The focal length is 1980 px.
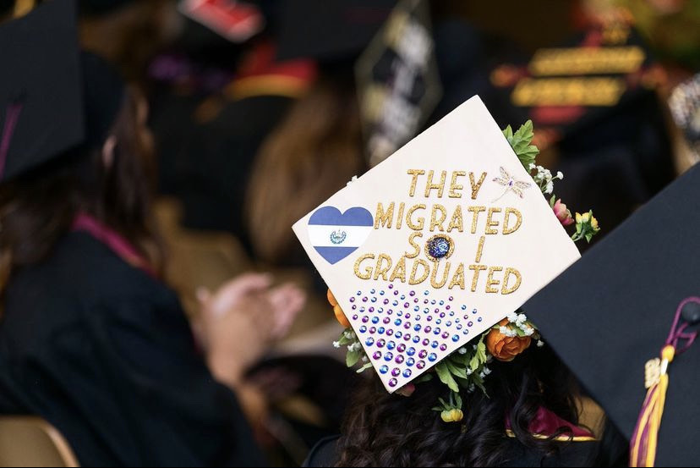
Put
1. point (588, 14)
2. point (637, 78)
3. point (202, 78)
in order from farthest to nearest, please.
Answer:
point (202, 78) > point (588, 14) > point (637, 78)

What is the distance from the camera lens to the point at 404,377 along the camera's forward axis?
2.36m

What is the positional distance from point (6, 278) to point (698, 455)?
186 cm

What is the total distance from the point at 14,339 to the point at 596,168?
1636mm

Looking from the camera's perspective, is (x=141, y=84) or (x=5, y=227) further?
(x=141, y=84)

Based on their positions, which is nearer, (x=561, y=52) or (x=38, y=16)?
(x=38, y=16)

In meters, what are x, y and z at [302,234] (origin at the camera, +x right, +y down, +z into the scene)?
(-0.06, 0.00, 2.46)

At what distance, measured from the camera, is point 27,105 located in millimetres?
3246

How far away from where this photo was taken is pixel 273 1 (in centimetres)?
775

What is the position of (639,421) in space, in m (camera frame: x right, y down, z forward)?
(0.32, 0.21, 2.17)

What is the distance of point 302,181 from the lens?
213 inches

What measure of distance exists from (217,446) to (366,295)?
131 centimetres

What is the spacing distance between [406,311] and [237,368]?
6.10ft

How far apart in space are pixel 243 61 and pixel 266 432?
3.43 m

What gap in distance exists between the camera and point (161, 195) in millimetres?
6727

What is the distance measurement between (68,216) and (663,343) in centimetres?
177

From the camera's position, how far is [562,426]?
8.39ft

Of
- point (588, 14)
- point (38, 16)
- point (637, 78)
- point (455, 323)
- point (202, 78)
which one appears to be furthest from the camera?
point (202, 78)

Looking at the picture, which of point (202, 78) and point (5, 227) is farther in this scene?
point (202, 78)

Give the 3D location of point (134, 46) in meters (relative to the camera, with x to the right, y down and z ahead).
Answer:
(-0.77, -0.67, 7.05)

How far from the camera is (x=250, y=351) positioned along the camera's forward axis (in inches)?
168

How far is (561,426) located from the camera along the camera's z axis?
8.39 feet

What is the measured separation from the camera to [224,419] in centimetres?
362
